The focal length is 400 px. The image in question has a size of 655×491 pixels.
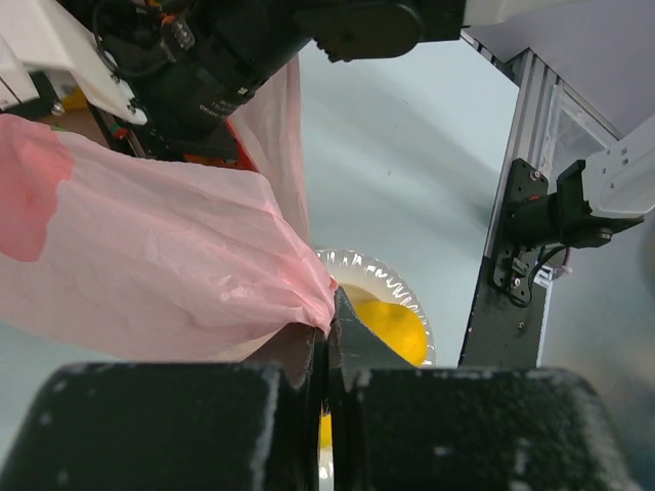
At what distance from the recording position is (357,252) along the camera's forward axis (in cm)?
42.7

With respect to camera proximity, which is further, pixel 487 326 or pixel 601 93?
pixel 601 93

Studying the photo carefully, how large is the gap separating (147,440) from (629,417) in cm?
75.2

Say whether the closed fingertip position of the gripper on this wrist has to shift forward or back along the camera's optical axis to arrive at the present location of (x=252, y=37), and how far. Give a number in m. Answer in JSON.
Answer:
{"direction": "forward", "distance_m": 0.051}

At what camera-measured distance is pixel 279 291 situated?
0.390ft

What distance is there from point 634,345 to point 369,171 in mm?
523

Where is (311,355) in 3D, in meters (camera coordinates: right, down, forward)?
(-0.004, 0.022, 0.084)

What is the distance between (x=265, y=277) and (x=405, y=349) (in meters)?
0.239

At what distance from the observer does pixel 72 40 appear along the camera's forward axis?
171 mm

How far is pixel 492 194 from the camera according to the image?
21.35 inches

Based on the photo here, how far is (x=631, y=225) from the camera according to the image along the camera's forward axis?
41.0 cm

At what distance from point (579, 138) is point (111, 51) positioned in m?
0.708

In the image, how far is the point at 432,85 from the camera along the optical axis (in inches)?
20.89

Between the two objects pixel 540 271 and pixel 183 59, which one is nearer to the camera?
pixel 183 59

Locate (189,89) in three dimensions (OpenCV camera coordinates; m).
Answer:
(-0.077, -0.086, 0.215)

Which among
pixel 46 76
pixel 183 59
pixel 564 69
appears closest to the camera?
pixel 46 76

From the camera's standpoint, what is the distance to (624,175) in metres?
0.371

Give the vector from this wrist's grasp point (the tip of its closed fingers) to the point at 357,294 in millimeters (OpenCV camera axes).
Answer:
(27, 25, 230)

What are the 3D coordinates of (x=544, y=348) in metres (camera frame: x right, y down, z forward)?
(0.284, 0.132, 0.527)

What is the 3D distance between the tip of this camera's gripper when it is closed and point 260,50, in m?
0.136

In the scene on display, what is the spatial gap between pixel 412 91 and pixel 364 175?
5.89 inches

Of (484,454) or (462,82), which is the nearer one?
(484,454)

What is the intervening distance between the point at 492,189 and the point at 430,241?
14.3 cm

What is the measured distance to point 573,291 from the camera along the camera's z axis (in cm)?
58.0

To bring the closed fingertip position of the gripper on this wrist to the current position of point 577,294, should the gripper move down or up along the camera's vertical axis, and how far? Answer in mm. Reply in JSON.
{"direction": "down", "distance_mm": 49}

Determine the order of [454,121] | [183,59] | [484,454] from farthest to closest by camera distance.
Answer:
1. [454,121]
2. [183,59]
3. [484,454]

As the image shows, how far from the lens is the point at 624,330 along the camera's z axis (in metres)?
0.619
